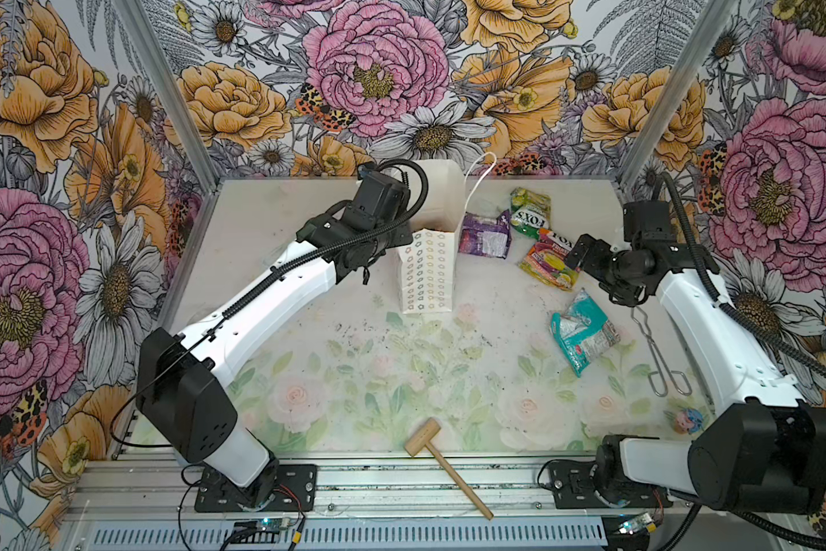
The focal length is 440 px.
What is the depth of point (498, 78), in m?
1.034
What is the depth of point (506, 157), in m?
1.227
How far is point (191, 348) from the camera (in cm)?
43.8
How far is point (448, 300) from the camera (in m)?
0.945
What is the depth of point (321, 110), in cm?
110.0
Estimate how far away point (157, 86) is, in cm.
100.0
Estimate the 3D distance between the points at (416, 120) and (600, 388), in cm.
74.2
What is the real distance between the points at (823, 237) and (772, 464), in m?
0.462
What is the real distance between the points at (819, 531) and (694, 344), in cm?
53.5
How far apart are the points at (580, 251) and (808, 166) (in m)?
0.390
